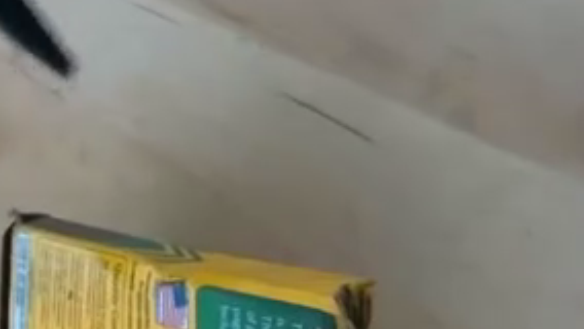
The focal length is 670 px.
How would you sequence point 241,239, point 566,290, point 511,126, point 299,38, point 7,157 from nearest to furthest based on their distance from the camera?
point 566,290 → point 511,126 → point 241,239 → point 299,38 → point 7,157

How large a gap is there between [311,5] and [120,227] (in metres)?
0.087

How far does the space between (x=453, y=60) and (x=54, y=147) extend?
0.136 metres

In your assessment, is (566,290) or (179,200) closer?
(566,290)

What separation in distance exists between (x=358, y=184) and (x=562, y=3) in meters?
0.064

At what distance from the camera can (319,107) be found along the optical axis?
0.606ft

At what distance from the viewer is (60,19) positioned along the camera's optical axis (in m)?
0.259

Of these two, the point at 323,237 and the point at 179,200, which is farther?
the point at 179,200

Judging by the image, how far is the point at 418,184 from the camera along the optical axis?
16.1cm

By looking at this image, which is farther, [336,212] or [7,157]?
[7,157]

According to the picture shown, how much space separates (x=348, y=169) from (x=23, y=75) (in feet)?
0.481

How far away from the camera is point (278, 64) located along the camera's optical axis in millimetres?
198

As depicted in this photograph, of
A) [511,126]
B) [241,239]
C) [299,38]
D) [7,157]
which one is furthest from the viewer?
[7,157]

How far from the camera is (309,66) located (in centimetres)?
19.3

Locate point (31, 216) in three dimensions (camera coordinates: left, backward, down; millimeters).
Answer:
(64, -163, 13)

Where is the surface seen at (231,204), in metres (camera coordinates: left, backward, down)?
(0.017, -0.184, 0.011)

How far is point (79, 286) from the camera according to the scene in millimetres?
143

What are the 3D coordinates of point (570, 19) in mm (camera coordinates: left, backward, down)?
(-65, -162, -33)

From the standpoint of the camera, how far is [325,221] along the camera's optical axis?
16.8cm

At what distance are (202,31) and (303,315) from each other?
5.18 inches

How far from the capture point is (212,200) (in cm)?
18.8

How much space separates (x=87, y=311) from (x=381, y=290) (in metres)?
0.066

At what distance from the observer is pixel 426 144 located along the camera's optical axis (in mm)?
164
